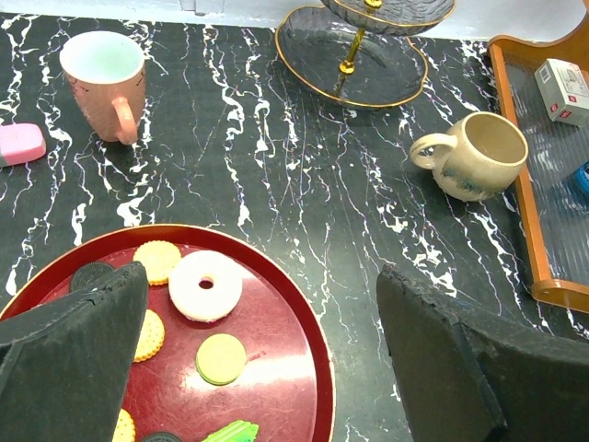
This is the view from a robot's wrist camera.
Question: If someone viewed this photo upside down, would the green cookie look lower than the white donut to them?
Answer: no

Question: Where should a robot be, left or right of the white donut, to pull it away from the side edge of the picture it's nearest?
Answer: right

